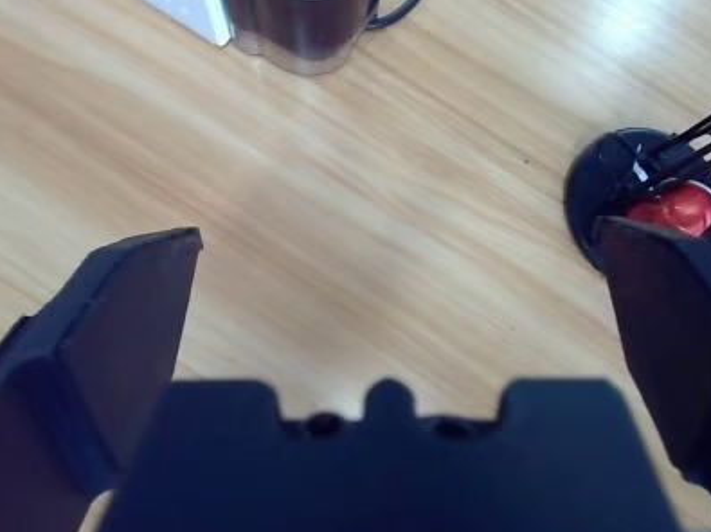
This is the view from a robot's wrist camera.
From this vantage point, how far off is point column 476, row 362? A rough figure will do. About 31 centimetres.
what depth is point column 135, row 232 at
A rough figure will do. About 31 centimetres.
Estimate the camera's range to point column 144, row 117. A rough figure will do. About 32 centimetres.
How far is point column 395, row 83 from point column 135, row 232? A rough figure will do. About 18 centimetres.
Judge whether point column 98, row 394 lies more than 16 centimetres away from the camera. No.
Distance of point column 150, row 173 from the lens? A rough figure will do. About 32 centimetres.
